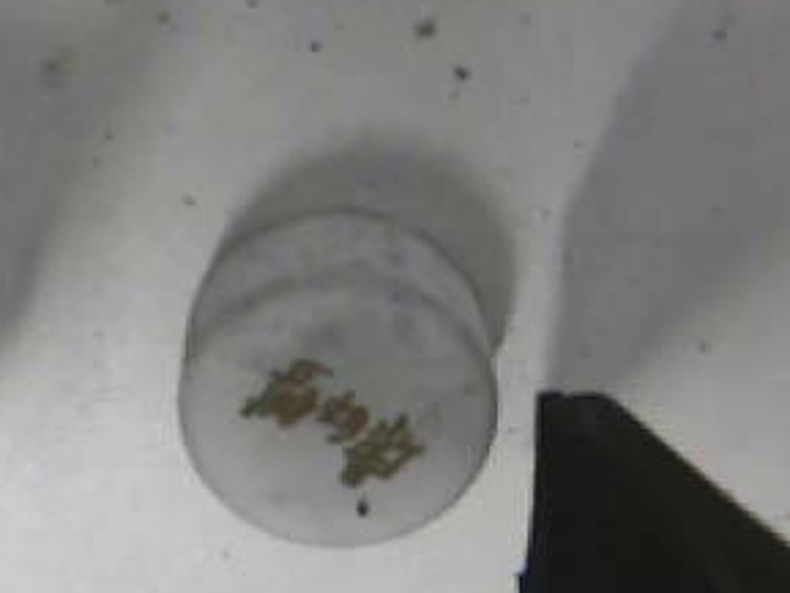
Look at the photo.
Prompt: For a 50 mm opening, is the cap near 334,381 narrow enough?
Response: yes

